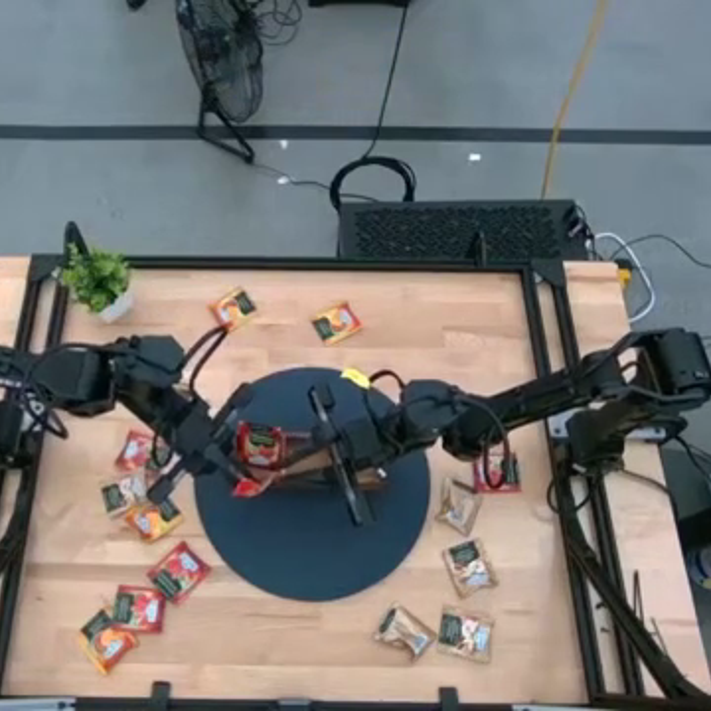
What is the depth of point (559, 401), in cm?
70.4
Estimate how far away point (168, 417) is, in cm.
74.9
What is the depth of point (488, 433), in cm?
75.8
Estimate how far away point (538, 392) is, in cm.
72.5
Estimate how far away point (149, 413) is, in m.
0.753
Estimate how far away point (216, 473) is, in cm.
75.5
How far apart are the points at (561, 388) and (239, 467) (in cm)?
38.2
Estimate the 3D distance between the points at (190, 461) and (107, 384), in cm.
13.3
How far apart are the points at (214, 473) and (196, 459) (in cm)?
2.7
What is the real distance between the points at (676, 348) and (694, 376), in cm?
3.5
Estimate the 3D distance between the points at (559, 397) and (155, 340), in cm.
45.7
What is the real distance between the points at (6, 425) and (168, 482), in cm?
31.9
